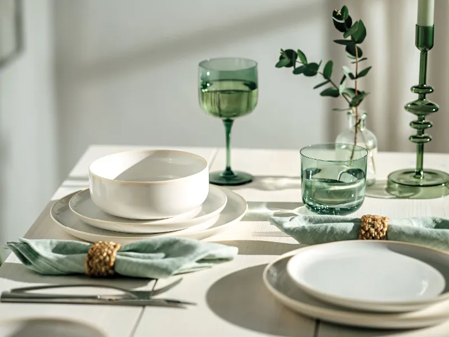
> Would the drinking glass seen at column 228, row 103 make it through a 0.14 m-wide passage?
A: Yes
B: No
A: Yes
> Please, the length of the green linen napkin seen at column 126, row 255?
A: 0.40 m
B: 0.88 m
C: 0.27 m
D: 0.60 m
C: 0.27 m
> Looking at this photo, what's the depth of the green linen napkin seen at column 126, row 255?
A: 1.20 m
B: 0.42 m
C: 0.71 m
A: 1.20 m
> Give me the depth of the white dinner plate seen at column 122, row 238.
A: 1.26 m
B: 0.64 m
A: 1.26 m
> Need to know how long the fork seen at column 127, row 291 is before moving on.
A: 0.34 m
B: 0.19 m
B: 0.19 m
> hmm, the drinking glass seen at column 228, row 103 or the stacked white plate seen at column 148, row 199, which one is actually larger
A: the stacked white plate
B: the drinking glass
A: the stacked white plate
